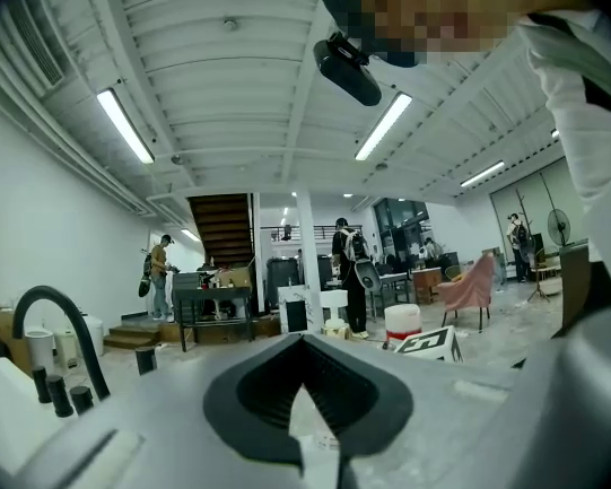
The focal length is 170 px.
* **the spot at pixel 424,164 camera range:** 288.2 cm
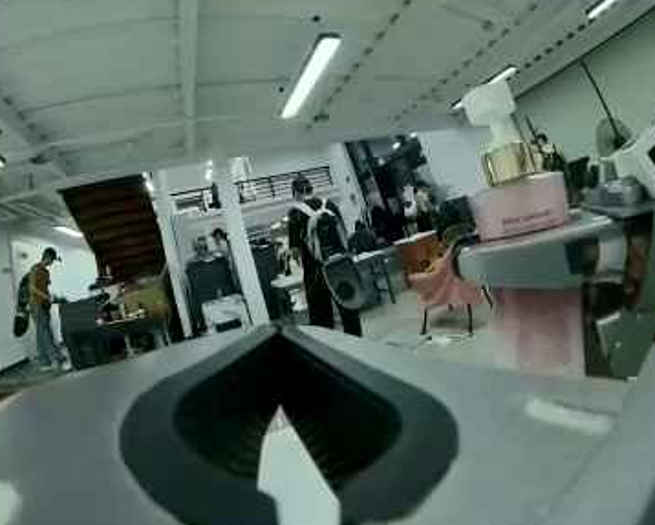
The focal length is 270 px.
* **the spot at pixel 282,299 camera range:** 363.9 cm
